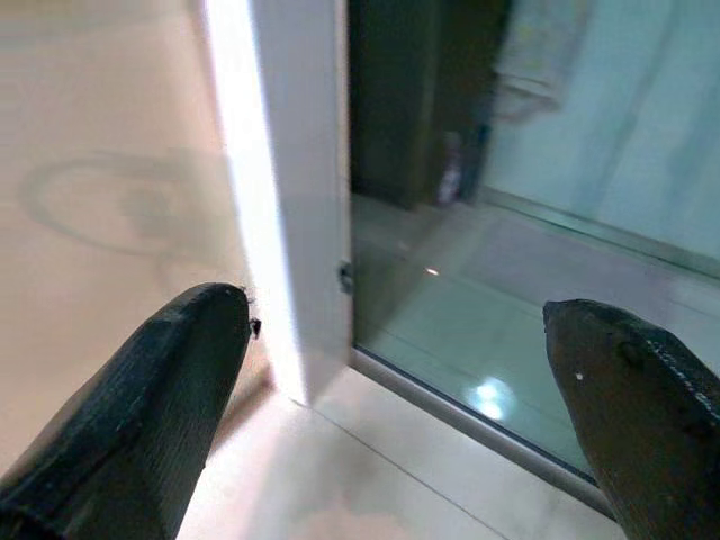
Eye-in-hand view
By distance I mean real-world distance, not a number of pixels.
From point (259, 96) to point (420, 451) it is 66.9 cm.
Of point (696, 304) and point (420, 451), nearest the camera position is point (420, 451).
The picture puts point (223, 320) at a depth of 8.8 cm.
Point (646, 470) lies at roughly 7.0 cm from the camera.
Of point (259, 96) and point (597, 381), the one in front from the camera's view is point (597, 381).
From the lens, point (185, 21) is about 48.4 cm away.
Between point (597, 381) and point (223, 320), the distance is 7.0 cm.
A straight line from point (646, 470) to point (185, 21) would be 55.8 cm long.
